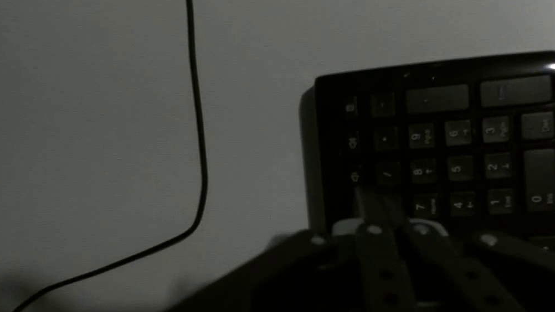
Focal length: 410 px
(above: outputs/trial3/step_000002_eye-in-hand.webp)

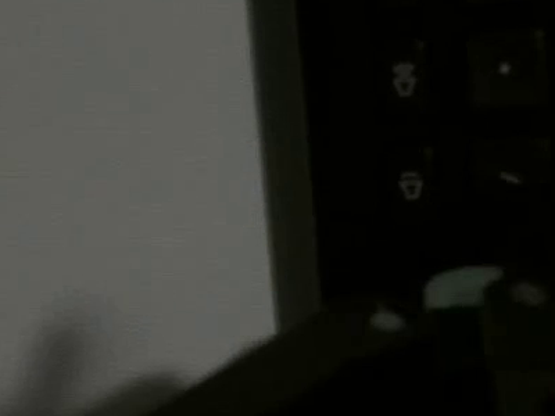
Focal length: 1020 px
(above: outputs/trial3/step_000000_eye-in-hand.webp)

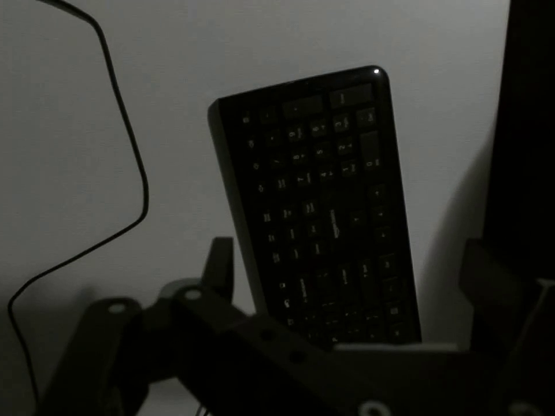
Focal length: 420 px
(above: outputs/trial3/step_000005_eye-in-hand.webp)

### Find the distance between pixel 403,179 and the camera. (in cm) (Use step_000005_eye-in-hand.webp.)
The photo places pixel 403,179 at a depth of 37.9 cm.

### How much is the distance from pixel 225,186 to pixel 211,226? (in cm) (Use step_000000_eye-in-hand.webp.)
Measured point to point, pixel 225,186 and pixel 211,226 are 0.9 cm apart.

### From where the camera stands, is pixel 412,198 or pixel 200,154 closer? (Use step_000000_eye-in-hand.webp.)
Between pixel 412,198 and pixel 200,154, the lens is nearest to pixel 412,198.

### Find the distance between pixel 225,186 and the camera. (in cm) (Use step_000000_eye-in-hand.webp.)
From the lens, pixel 225,186 is about 21.6 cm away.

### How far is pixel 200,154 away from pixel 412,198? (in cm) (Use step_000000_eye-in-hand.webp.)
A string stretched from pixel 200,154 to pixel 412,198 would measure 5.4 cm.

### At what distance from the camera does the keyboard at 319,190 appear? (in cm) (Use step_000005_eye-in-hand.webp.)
The keyboard at 319,190 appears at a camera distance of 36.3 cm.

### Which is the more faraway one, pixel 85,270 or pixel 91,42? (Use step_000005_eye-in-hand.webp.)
Between pixel 85,270 and pixel 91,42, the object deeper in the scene is pixel 85,270.

